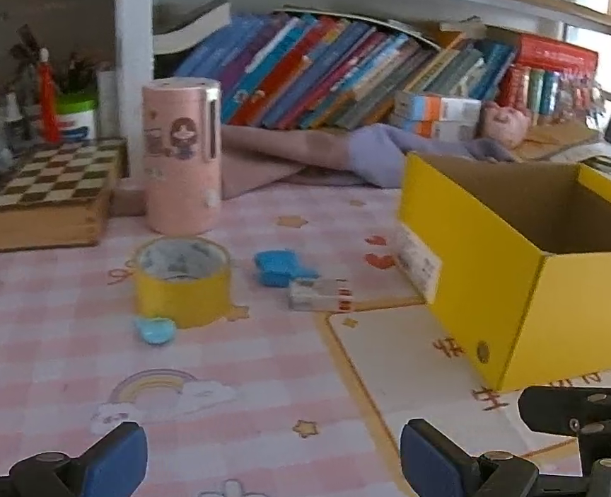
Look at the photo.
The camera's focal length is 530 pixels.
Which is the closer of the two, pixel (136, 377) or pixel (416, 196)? pixel (136, 377)
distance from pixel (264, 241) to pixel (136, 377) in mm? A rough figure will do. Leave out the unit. 243
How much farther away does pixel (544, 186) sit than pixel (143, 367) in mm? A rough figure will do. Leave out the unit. 183
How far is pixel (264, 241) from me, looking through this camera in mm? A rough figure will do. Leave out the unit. 565
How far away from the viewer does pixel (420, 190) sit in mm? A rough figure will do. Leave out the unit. 479
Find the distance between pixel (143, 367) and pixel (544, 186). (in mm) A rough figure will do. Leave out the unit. 456
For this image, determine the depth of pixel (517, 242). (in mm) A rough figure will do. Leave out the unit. 342
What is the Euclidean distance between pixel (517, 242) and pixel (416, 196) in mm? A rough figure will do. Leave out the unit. 157
